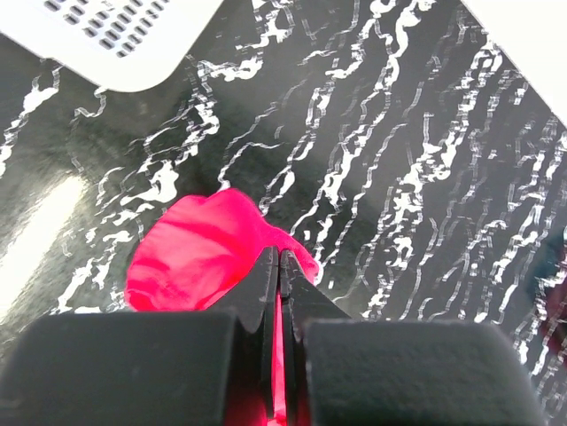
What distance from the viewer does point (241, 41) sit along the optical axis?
1.154ft

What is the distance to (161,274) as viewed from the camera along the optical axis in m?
0.322

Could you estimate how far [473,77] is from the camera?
0.471 m

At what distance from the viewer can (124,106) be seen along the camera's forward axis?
0.317 m

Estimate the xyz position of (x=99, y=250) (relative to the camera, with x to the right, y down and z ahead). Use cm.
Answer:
(-17.2, 3.2, 31.8)

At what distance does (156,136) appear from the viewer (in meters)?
0.329

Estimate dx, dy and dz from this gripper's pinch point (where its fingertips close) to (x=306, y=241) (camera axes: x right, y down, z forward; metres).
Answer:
(0.027, 0.010, 0.248)

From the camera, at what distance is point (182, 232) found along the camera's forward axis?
12.84 inches

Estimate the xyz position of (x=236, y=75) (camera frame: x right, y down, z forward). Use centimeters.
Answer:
(-5.0, -14.4, 35.3)

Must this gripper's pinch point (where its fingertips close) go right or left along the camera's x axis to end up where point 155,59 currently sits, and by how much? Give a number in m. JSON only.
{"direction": "left", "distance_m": 0.085}

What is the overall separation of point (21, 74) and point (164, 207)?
15.9 centimetres

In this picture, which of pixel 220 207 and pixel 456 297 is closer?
pixel 220 207

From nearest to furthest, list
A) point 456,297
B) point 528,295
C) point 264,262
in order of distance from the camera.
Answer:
point 264,262
point 456,297
point 528,295

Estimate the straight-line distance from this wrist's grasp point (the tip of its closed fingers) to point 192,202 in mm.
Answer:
211

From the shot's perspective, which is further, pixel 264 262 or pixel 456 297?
pixel 456 297

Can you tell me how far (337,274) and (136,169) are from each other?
0.250 meters

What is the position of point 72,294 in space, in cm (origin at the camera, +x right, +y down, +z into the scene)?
(-19.5, 7.1, 31.3)

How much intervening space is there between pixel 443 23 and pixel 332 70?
18.2 centimetres

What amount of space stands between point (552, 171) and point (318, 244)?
1.406 feet

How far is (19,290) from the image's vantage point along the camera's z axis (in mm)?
298

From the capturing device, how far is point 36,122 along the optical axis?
0.293 metres

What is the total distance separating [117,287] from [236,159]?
17.0 cm

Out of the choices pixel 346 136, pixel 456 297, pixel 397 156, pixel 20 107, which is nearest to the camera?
pixel 20 107

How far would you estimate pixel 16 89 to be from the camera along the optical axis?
286 millimetres

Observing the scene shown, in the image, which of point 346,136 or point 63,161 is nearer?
point 63,161

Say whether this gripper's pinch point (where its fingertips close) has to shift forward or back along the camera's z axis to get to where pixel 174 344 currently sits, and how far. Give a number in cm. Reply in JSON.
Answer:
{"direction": "back", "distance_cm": 10.9}

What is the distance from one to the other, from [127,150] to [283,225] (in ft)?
0.572
